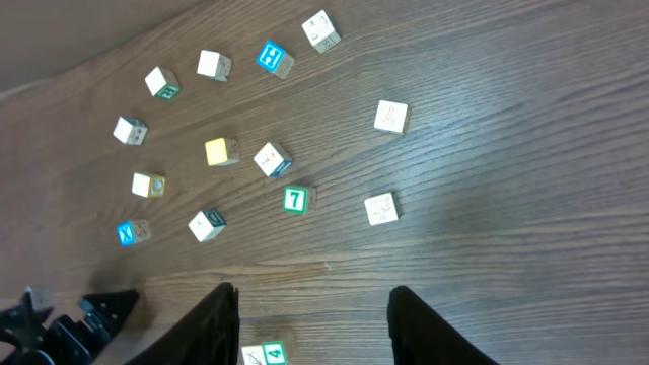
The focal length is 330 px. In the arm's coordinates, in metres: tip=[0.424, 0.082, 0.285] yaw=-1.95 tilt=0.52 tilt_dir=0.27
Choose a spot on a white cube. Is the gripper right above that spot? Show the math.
White cube: at (322, 35)
Going straight down, the gripper lands at: (407, 207)
Offset right in the image: about -0.093 m
Offset up in the image: about 0.193 m
Image right, in the arm's axes = (cos(yaw), sin(yaw)) = (cos(-1.95), sin(-1.95)) = (-0.370, -0.929)
Image up, in the arm's axes = (-sin(yaw), cos(yaw)) = (0.929, -0.370)
Move = offset right * image right + offset up * image up = -0.093 * (-0.370, -0.929) + 0.193 * (0.929, -0.370) = (0.214, 0.015) m
Target = tip + move = (0.424, 0.082) + (0.214, 0.015) = (0.638, 0.097) m
Distance to move = sqrt(0.214^2 + 0.015^2) = 0.215 m
Lined up (within 0.02 m)? 0.215 >= 0.02, so no
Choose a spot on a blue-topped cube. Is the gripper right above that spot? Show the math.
Blue-topped cube: at (276, 60)
Going straight down, the gripper lands at: (407, 207)
Offset right in the image: about -0.152 m
Offset up in the image: about 0.171 m
Image right, in the arm's axes = (cos(yaw), sin(yaw)) = (cos(-1.95), sin(-1.95)) = (-0.370, -0.929)
Image up, in the arm's axes = (-sin(yaw), cos(yaw)) = (0.929, -0.370)
Move = offset right * image right + offset up * image up = -0.152 * (-0.370, -0.929) + 0.171 * (0.929, -0.370) = (0.215, 0.078) m
Target = tip + move = (0.424, 0.082) + (0.215, 0.078) = (0.639, 0.160) m
Distance to move = sqrt(0.215^2 + 0.078^2) = 0.229 m
Lined up (within 0.02 m)? 0.229 >= 0.02, so no
